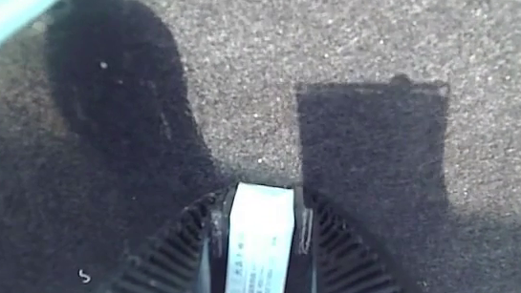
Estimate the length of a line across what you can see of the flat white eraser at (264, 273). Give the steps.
Real span ≈ 1.6 cm
Opposite edges: (226, 271), (286, 275)
Span in pixels = √((286 − 226)² + (275 − 271)²) = 60 px
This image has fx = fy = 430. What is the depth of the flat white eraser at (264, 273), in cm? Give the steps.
Distance = focal length × real span / span in pixels = 430 × 1.6 / 60 = 11.5 cm
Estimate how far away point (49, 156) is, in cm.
12.0
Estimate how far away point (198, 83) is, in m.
0.109
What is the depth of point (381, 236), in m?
0.127
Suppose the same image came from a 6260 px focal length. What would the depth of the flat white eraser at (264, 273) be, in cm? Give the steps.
Distance = focal length × real span / span in pixels = 6260 × 1.6 / 60 = 166.9 cm
